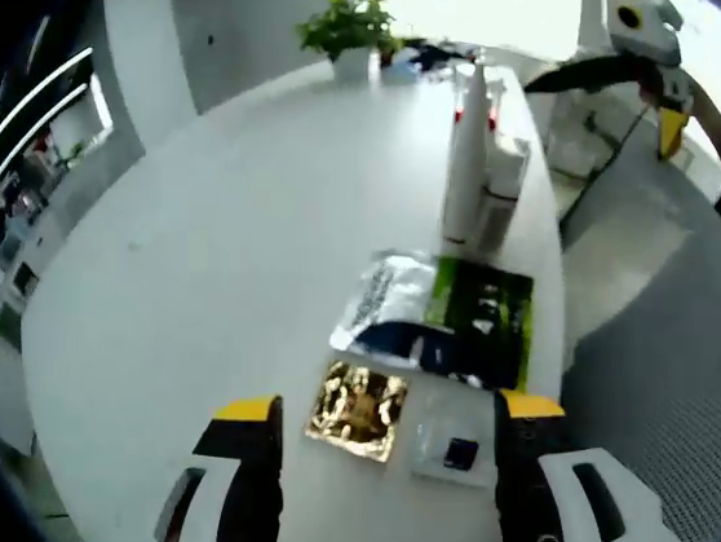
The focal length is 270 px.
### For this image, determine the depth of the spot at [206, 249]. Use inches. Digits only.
12.1

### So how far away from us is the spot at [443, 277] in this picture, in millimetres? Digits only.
241

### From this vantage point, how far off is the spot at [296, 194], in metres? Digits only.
0.352

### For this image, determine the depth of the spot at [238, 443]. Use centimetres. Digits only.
6.8

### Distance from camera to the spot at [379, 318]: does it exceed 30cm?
Nope.

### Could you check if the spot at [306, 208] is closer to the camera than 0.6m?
Yep.

